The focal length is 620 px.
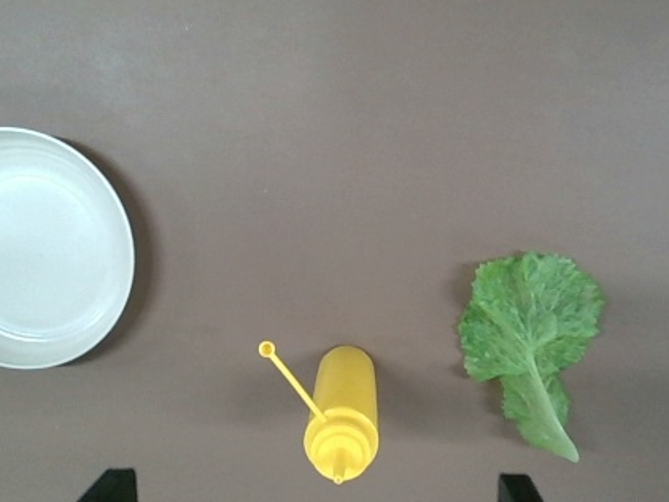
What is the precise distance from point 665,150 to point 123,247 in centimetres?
44.6

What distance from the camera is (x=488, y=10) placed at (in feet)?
1.56

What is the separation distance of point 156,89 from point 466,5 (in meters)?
0.26

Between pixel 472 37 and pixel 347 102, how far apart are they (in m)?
0.11

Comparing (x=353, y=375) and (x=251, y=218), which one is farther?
(x=251, y=218)

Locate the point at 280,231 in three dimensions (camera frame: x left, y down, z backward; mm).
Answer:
(44, -16, -515)

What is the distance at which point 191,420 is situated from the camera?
1.800 feet

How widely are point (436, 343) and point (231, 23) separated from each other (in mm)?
311

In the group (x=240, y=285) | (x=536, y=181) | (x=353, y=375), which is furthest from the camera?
(x=240, y=285)

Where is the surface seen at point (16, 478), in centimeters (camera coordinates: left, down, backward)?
(29.2, 21.0, -57.2)

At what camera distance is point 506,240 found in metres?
0.50

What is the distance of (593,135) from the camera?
481 mm

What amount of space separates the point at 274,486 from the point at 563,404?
26.4cm

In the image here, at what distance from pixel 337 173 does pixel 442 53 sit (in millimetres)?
126

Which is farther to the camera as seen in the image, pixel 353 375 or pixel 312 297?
pixel 312 297

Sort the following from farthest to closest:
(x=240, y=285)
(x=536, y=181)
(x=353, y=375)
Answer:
(x=240, y=285) > (x=536, y=181) > (x=353, y=375)

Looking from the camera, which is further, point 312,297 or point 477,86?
point 312,297

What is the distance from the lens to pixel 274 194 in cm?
51.1

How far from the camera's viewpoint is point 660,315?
1.632 feet

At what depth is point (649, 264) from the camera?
492 mm

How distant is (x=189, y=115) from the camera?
508mm

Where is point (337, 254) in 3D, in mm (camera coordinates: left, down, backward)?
(-3, 3, -514)

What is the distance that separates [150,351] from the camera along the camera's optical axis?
21.35 inches
